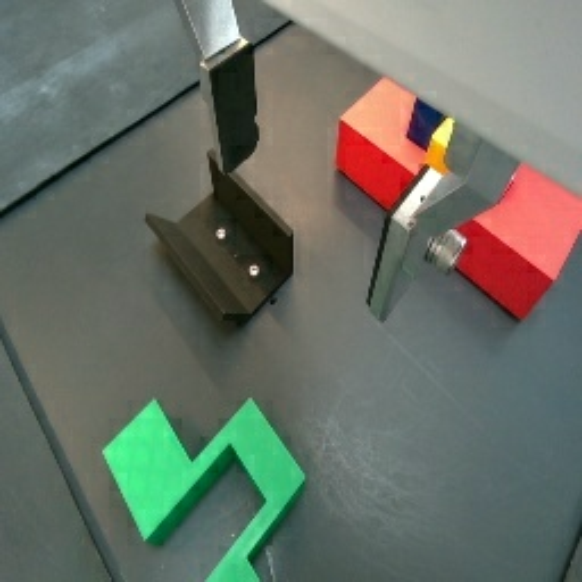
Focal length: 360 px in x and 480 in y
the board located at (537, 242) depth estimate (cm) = 30.6
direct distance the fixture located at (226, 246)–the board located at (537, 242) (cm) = 28.7
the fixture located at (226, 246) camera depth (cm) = 36.5
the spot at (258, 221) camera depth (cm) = 34.6
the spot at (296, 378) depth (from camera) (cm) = 31.3
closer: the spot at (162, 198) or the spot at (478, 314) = spot at (478, 314)
